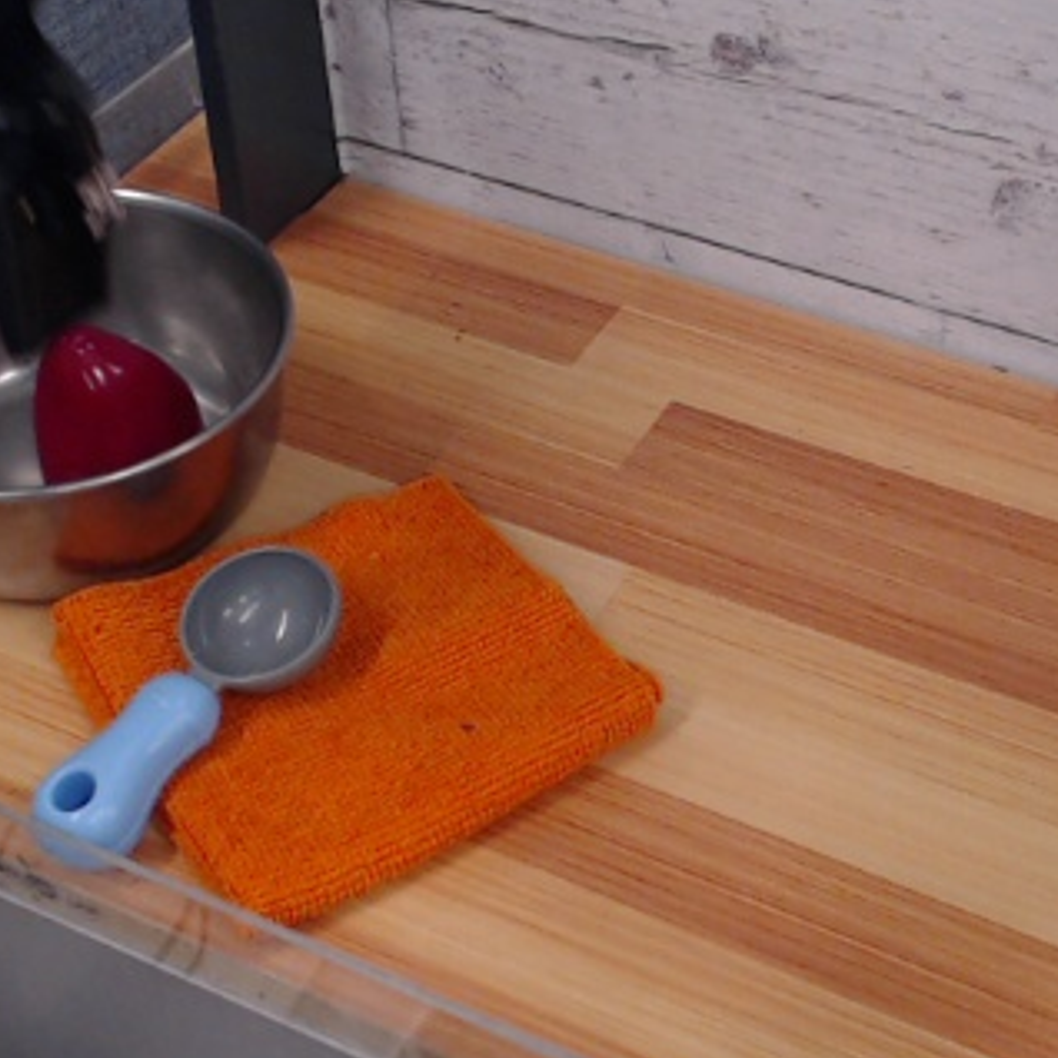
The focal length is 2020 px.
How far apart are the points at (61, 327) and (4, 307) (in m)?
0.02
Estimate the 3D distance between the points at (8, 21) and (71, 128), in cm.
3.4
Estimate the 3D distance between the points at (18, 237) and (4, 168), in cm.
1.4
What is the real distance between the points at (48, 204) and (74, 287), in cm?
3.5
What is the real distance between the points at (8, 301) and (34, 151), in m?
0.04
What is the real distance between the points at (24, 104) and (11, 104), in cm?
0.3
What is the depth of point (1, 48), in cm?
40.6
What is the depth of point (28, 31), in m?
0.41
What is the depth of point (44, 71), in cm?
40.1
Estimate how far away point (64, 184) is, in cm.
40.5
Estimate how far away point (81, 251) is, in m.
0.44
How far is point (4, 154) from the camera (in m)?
0.41
